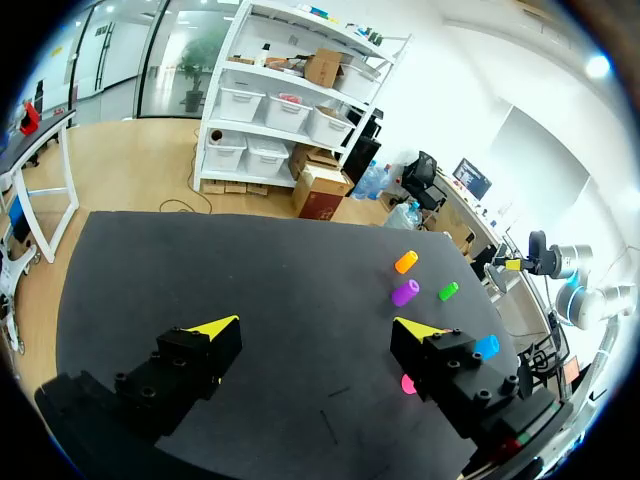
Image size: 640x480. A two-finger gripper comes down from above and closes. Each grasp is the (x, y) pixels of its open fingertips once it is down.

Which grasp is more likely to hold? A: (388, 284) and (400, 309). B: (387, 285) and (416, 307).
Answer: B

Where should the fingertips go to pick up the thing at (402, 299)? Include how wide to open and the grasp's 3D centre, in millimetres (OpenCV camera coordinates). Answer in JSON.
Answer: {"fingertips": [[395, 284], [410, 304]], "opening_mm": 53, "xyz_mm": [150, 102, 399]}

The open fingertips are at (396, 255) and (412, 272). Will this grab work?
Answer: Yes

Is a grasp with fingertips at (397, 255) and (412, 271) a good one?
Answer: Yes

